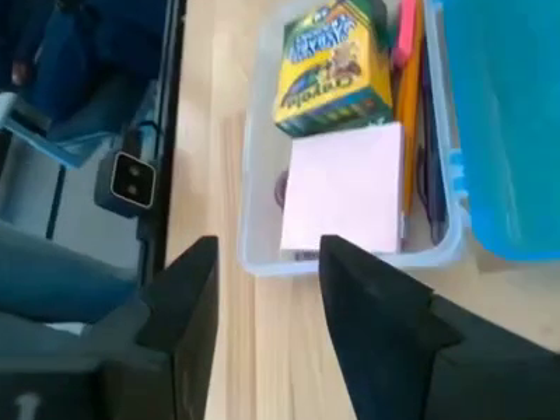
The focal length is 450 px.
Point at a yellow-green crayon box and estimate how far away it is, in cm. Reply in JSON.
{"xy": [335, 87], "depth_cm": 28.5}
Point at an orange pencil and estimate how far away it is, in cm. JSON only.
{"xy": [409, 86], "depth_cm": 28.1}
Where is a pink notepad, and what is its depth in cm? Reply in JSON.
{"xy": [343, 185], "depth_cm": 27.5}
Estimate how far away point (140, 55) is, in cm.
115.9
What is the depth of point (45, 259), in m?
0.896
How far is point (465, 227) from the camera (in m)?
0.238
